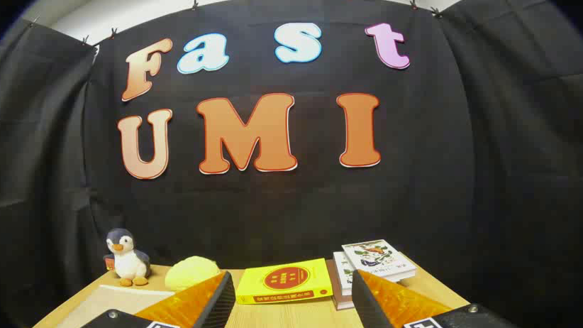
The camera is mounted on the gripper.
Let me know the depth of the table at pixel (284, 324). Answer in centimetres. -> 41.4cm.
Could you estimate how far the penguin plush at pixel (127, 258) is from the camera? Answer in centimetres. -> 56.1cm.
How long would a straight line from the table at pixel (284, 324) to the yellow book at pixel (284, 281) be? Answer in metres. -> 0.142m.
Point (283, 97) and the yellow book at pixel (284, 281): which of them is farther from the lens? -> Point (283, 97).
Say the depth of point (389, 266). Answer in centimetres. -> 50.2cm.
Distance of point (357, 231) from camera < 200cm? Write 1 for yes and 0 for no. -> 1
